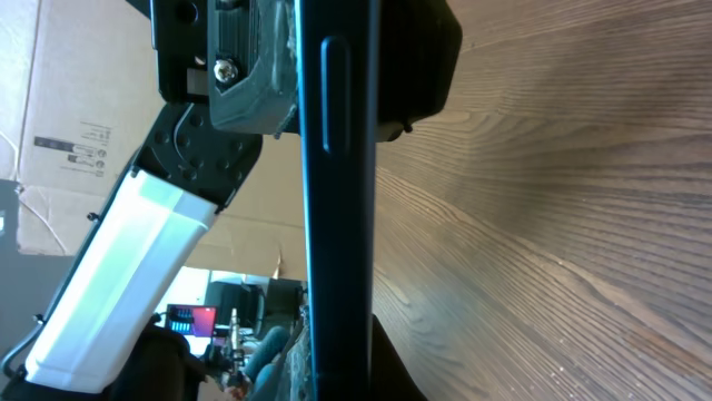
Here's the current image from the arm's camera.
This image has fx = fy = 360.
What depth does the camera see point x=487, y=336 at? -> Point x=487, y=336 sits about 38.5 centimetres away.
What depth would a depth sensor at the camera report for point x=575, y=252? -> It's roughly 30.8 centimetres from the lens.
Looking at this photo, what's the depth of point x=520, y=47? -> I'd estimate 41.0 centimetres.
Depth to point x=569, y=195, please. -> Roughly 32.3 centimetres.
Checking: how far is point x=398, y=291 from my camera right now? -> Around 57.2 centimetres.
